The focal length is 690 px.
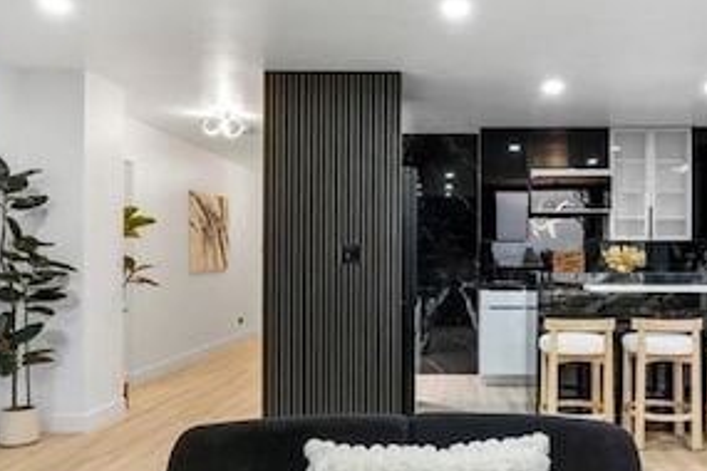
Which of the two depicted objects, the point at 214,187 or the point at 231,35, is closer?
the point at 231,35

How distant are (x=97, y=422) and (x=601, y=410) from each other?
3.80 m

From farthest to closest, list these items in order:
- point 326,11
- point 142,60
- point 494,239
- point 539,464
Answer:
point 494,239
point 142,60
point 326,11
point 539,464

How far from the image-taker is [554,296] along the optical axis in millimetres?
5009

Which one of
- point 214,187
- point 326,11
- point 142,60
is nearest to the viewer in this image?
point 326,11

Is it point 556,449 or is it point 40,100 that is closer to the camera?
point 556,449

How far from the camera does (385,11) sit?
13.0ft

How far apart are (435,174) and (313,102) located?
2693 millimetres

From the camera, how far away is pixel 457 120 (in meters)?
7.15

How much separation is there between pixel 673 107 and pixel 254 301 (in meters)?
7.17

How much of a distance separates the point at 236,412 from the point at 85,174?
223cm

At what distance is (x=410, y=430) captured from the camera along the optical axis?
2474 millimetres

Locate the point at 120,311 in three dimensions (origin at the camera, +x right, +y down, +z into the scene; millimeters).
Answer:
(-1866, 631, 6035)

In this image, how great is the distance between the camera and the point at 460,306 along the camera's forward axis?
298 inches

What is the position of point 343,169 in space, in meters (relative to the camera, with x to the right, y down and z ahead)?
(-0.04, -0.49, 5.30)

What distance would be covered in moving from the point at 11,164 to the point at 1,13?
1487mm

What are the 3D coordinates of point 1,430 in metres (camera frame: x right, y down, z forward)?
(-2.38, 1.35, 5.15)

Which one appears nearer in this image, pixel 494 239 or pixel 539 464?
pixel 539 464

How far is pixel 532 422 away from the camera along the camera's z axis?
96.4 inches

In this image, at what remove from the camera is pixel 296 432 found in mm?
2489

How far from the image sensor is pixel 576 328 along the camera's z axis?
4681 mm

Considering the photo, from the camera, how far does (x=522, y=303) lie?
6.84 m

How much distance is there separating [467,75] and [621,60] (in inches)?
45.9
